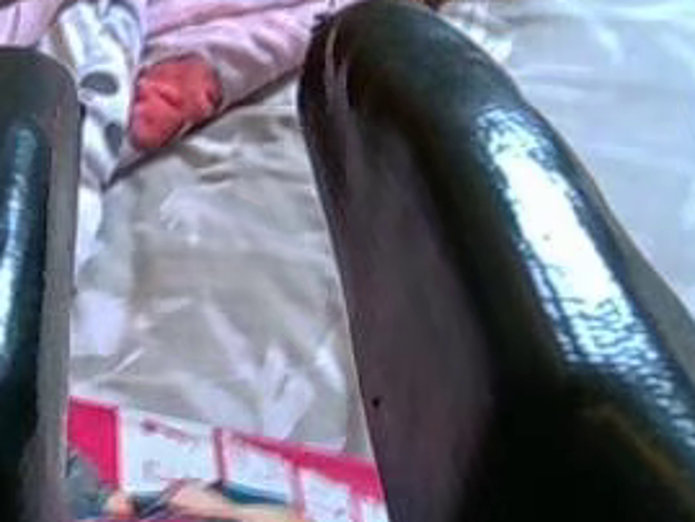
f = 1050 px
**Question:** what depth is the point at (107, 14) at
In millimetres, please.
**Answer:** 602 mm

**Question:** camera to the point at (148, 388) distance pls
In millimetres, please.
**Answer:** 483 mm

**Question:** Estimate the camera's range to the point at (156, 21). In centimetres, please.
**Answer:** 64.1 cm

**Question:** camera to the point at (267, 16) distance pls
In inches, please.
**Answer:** 25.9 in

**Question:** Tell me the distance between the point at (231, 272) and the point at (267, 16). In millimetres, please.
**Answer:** 202 mm

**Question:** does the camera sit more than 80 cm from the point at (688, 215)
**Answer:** no

